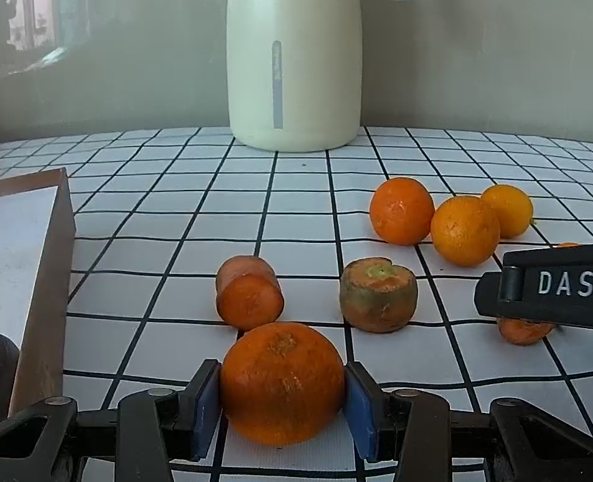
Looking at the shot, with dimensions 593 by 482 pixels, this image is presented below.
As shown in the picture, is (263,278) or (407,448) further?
(263,278)

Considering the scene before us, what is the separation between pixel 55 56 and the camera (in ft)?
1.709

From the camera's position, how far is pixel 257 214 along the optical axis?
317mm

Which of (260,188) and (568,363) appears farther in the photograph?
(260,188)

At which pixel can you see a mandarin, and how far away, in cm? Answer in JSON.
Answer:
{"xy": [282, 382], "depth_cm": 12.4}

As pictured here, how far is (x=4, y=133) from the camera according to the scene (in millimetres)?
566

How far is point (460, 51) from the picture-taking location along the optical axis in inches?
20.09

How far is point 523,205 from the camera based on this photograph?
0.271 m

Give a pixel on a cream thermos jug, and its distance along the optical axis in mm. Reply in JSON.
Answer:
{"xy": [294, 18], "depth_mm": 377}

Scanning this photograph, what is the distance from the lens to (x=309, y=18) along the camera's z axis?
1.243 feet

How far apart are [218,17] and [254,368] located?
48.9cm

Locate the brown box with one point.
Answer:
[45,279]

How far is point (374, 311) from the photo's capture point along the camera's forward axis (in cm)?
19.7

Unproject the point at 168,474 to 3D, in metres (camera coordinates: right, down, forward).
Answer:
(-0.021, 0.038, 0.067)

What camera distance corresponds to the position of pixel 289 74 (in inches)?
15.53

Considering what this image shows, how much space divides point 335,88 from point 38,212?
279 mm

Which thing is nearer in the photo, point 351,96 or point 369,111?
point 351,96

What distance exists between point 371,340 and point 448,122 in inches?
16.87

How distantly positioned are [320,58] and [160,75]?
23.9cm

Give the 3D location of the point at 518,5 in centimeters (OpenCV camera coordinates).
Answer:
(27.5, -29.4, 47.7)
